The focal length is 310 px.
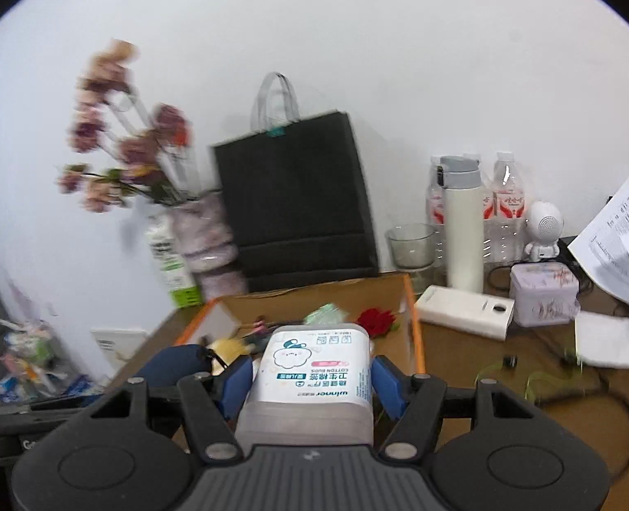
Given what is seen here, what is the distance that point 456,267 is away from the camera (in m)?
0.446

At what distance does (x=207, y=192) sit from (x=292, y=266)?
0.794 feet

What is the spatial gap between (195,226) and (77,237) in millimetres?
685

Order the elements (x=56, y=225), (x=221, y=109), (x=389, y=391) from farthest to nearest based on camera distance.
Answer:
(x=56, y=225)
(x=221, y=109)
(x=389, y=391)

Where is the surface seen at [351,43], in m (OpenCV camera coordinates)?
(0.067, -0.393, 0.461)

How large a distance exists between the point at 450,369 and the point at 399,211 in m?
0.329

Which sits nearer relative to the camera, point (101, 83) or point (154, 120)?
point (101, 83)

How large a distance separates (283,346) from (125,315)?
1.055 m

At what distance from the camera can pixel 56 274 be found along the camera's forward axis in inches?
39.10

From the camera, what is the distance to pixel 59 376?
1244 millimetres

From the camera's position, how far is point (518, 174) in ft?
1.518

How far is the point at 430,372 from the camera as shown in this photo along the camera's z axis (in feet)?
1.125

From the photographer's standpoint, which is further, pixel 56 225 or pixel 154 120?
pixel 56 225

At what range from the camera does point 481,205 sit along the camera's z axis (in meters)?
0.403

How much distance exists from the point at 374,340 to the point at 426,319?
0.087 metres

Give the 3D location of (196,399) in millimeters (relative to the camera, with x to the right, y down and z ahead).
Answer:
(-33, 40, 74)

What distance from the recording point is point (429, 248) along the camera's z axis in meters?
0.478

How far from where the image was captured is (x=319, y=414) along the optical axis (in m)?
0.103

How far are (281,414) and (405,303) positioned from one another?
0.341 meters

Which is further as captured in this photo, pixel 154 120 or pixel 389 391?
pixel 154 120

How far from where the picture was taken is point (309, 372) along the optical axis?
12.6 centimetres

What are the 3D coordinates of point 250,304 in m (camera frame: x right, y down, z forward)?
(-0.111, 0.084, 0.517)

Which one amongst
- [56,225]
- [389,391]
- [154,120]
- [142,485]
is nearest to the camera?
[142,485]
